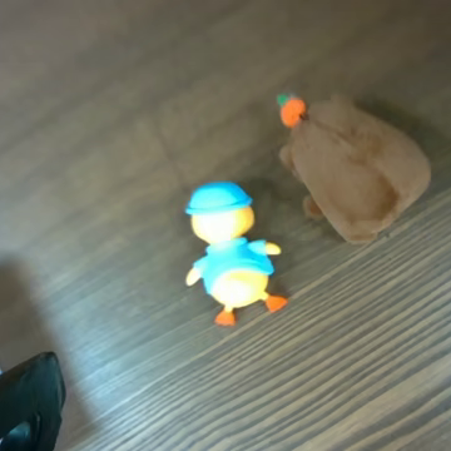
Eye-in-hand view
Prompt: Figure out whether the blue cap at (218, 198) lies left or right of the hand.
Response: Left.

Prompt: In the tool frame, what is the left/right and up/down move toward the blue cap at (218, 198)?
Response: Left: 4.0 centimetres; down: 4.4 centimetres.

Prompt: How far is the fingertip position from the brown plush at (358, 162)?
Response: 20.7 centimetres.

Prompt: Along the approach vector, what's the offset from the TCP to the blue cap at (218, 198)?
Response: 22.8 centimetres.

